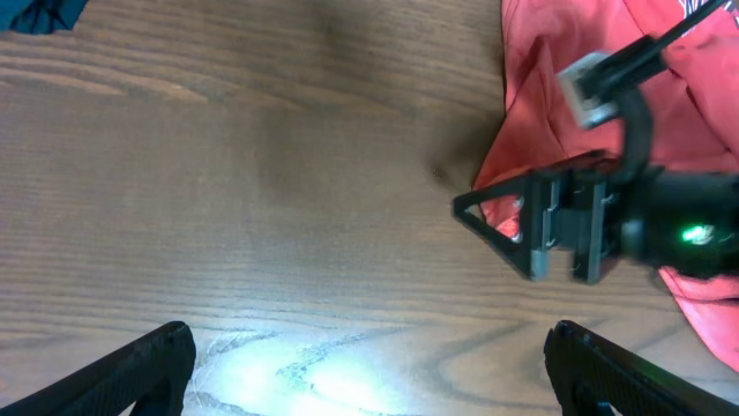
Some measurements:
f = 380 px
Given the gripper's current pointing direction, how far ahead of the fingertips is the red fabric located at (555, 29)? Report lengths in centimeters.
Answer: approx. 33.6 centimeters
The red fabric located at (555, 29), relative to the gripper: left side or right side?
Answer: right
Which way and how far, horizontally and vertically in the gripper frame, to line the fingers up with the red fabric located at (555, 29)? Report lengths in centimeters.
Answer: right 18.1 centimeters; up 7.0 centimeters
